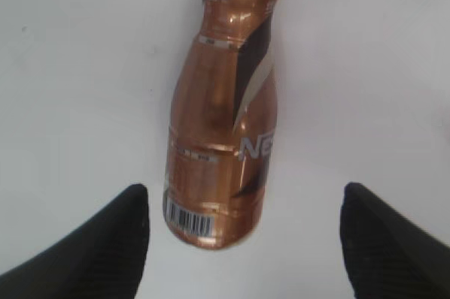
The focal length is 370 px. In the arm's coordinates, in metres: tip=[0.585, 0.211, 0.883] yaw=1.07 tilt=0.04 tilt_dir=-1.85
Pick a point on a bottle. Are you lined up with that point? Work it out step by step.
Bottle: pixel (224, 103)
Where the gripper would land: (250, 133)
Gap right in the image ≈ -0.012 m
Gap up in the image ≈ 0.014 m
Image right, in the arm's axes = (cos(yaw), sin(yaw)) = (cos(1.07), sin(1.07)) = (0.480, 0.877)
Image up, in the arm's axes = (-sin(yaw), cos(yaw)) = (-0.877, 0.480)
Move = gap right · image right + gap up · image up = -0.012 · (0.480, 0.877) + 0.014 · (-0.877, 0.480) = (-0.018, -0.004) m
Target = tip + move = (0.585, 0.211) + (-0.018, -0.004) = (0.567, 0.207) m
Length of the move = √((-0.018)² + (-0.004)²) = 0.018 m
Lined up (within 0.02 m)? 0.018 < 0.02, so yes
